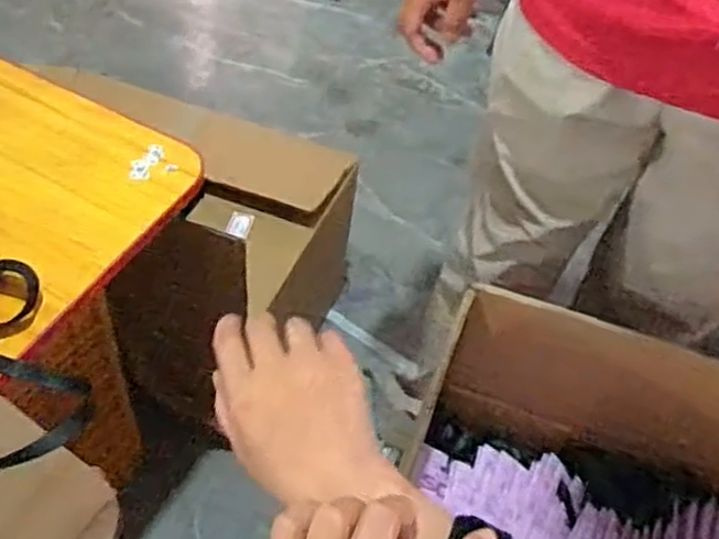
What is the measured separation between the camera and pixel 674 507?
901mm

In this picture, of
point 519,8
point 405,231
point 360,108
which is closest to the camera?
point 519,8

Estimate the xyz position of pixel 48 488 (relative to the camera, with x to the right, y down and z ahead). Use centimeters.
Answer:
(-22.2, 15.9, 50.5)

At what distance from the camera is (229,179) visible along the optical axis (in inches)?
55.58

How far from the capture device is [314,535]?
34.8cm

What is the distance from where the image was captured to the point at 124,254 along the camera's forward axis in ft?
2.239

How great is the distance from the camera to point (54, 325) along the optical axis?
613mm

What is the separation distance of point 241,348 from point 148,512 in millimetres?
787

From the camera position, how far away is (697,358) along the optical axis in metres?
0.929

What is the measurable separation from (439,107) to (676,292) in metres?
0.959

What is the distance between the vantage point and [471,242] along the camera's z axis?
93.1cm

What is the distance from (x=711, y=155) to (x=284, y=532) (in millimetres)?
555

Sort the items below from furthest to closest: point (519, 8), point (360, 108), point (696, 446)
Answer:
point (360, 108), point (696, 446), point (519, 8)

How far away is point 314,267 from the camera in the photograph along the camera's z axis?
1.143 m

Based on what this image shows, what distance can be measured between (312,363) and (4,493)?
26.1 cm

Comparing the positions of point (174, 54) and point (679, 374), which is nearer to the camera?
point (679, 374)

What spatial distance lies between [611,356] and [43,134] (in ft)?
2.268

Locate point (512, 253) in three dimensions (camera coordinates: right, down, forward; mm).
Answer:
(161, -19, 886)

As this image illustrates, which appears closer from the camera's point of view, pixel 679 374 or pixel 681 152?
pixel 681 152

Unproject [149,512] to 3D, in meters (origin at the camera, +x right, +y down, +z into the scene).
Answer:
(-0.322, 0.371, 1.104)

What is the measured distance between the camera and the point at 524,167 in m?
0.816

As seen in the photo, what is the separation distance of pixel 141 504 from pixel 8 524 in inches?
25.06

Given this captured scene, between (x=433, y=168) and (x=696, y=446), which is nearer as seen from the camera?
(x=696, y=446)
